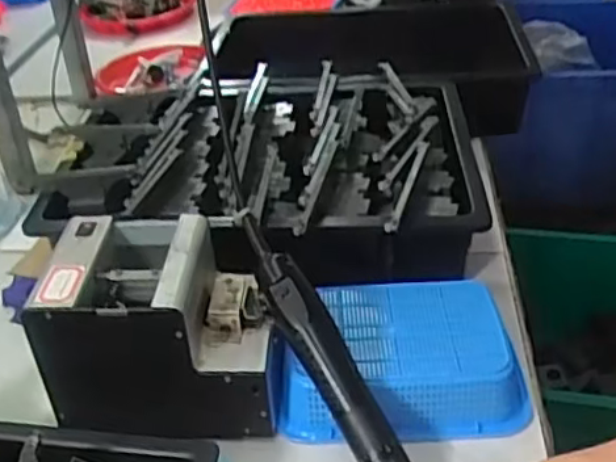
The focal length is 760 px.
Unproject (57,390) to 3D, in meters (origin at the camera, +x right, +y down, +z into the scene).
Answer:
(-0.203, 0.129, 0.603)

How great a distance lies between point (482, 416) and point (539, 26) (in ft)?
5.097

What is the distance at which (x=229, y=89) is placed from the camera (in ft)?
3.262

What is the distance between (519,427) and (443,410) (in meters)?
0.066

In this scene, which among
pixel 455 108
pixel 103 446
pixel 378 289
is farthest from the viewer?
pixel 455 108

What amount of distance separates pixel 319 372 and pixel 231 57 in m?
0.911

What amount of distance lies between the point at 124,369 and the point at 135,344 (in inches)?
1.21

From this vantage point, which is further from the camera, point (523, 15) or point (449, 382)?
point (523, 15)

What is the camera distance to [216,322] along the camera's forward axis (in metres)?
0.607

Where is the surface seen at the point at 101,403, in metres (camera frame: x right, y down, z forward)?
(-0.167, 0.140, 0.605)

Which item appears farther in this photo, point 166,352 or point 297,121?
point 297,121

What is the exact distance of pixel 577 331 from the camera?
140.3 cm

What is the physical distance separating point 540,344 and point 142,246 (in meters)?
0.965

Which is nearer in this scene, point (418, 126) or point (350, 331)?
point (350, 331)

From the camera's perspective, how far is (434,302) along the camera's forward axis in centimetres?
67.4

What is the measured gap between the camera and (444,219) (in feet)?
2.303

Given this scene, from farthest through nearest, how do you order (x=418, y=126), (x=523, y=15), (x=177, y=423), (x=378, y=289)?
(x=523, y=15), (x=418, y=126), (x=378, y=289), (x=177, y=423)

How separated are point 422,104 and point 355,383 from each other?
42.4 centimetres

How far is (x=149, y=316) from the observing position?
54.9 cm

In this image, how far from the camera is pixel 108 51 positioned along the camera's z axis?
1645 mm

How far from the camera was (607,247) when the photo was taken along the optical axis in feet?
4.387

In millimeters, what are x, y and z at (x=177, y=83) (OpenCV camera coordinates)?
(-223, -253, 1285)

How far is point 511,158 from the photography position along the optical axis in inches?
54.95
